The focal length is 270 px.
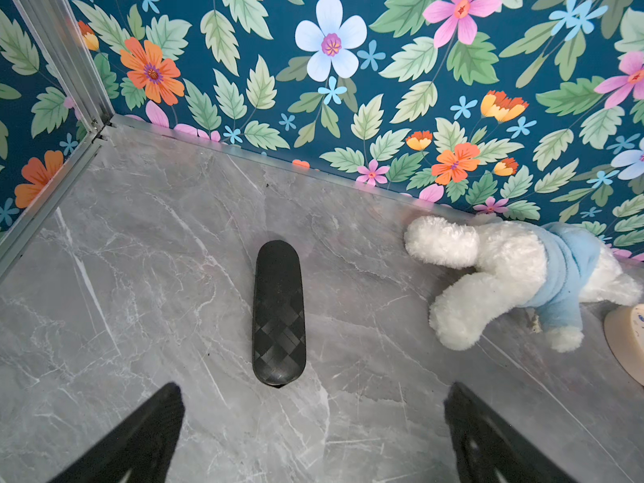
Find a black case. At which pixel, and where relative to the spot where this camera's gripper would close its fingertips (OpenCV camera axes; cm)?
(279, 314), offset (-4.9, 2.8, 21.6)

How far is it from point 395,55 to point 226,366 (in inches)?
15.83

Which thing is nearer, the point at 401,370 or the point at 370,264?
the point at 401,370

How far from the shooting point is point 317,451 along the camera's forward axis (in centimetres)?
28.8

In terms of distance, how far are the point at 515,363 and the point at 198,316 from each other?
0.444 m

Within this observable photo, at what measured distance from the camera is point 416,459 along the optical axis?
30.6cm

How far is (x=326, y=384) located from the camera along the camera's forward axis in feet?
1.053

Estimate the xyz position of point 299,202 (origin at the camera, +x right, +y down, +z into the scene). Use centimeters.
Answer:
(-3.7, -5.9, 44.2)

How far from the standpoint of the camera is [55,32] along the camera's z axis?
0.336 m

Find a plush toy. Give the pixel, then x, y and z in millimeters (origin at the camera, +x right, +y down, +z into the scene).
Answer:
(522, 271), at (261, 37, 355)

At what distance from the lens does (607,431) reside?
0.378 m

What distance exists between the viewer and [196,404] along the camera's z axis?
0.925ft

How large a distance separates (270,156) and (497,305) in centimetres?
40.5

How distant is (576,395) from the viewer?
0.394 m

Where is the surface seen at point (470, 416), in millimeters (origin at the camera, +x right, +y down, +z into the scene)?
(44, 49, 80)

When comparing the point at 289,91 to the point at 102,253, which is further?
the point at 289,91

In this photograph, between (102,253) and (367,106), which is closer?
(102,253)

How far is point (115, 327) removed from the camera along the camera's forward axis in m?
0.298

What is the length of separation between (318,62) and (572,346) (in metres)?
0.478
